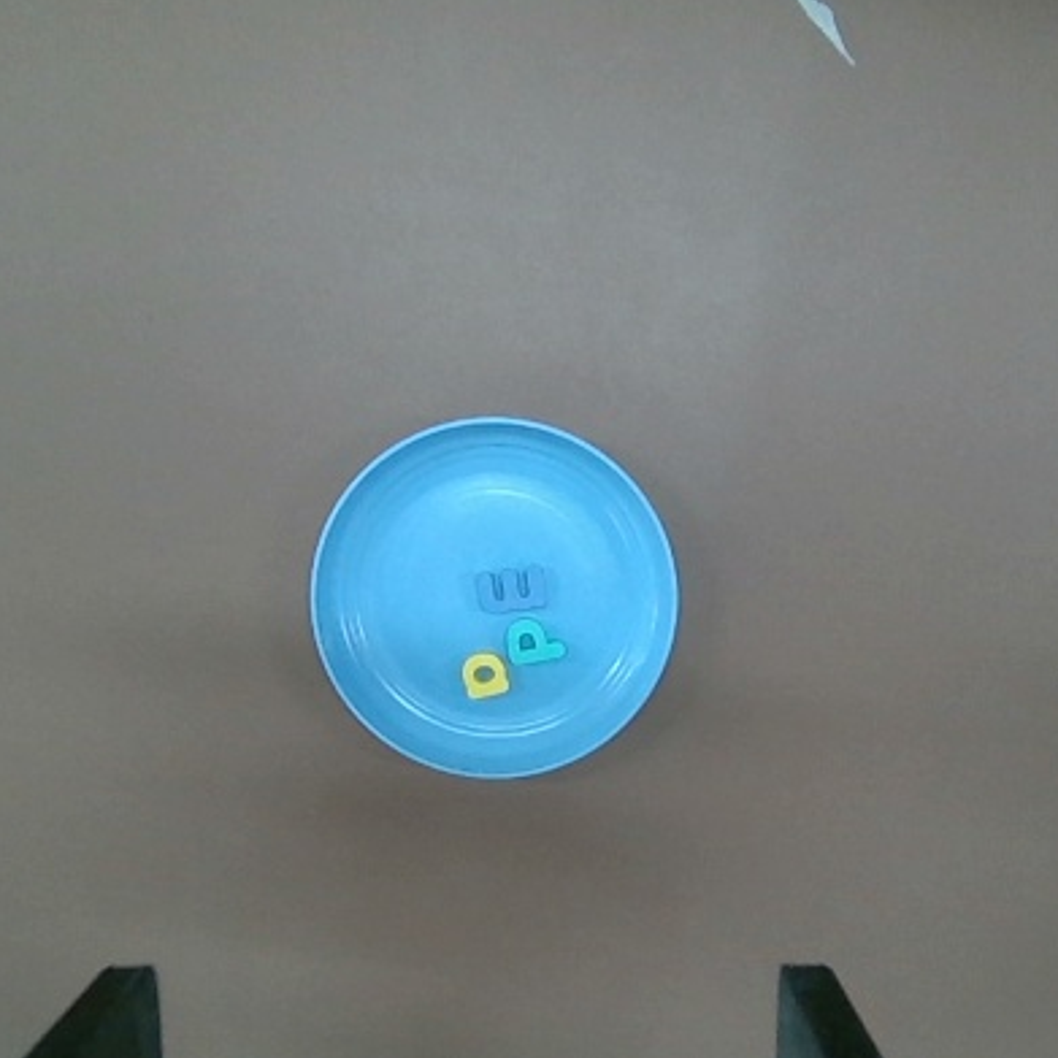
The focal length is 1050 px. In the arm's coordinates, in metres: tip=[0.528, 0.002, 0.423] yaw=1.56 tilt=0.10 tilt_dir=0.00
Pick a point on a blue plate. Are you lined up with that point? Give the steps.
Blue plate: pixel (496, 591)
Going straight down, the gripper lands at: (519, 559)
Gap right in the picture: about -0.013 m
Gap up in the picture: about -0.017 m
Picture right, in the arm's axes = (cos(yaw), sin(yaw)) = (cos(1.56), sin(1.56)) = (0.011, 1.000)
Picture up, in the arm's axes = (-sin(yaw), cos(yaw)) = (-1.000, 0.011)
Move = gap right * picture right + gap up * picture up = -0.013 * (0.011, 1.000) + (-0.017) * (-1.000, 0.011) = (0.017, -0.013) m
Target = tip + move = (0.528, 0.002) + (0.017, -0.013) = (0.545, -0.011) m
Distance to move = sqrt(0.017^2 + (-0.013)^2) = 0.021 m
Lined up (within 0.02 m)? 0.021 >= 0.02, so no
